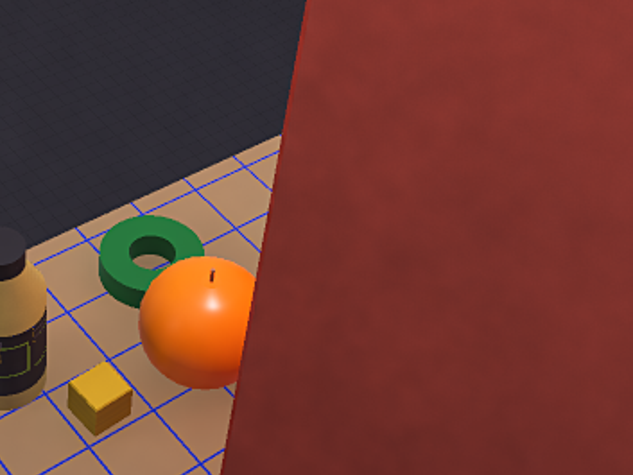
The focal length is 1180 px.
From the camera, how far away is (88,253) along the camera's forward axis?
0.815m

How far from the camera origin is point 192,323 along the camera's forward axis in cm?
69.8

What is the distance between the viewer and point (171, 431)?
724mm

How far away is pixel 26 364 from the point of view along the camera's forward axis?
27.24 inches

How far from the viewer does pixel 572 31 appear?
368 millimetres

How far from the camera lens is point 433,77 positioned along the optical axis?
40.2cm

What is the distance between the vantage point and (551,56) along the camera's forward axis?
37.7 centimetres

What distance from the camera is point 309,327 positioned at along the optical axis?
50.8 centimetres
